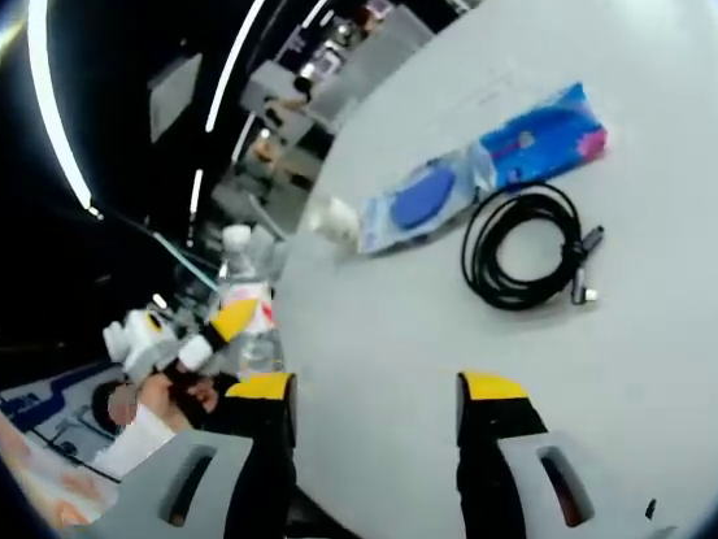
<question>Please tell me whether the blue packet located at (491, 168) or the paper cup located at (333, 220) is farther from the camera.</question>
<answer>The paper cup</answer>
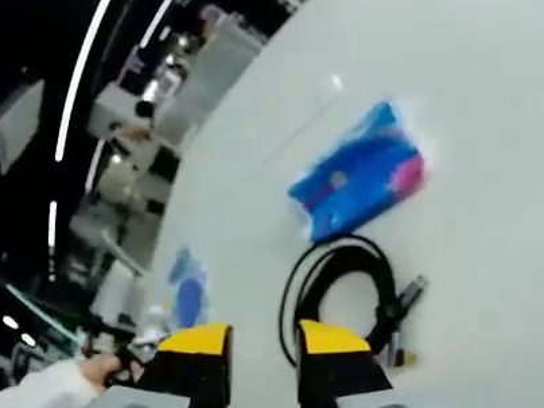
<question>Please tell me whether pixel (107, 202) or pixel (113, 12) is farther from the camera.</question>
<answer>Pixel (107, 202)</answer>
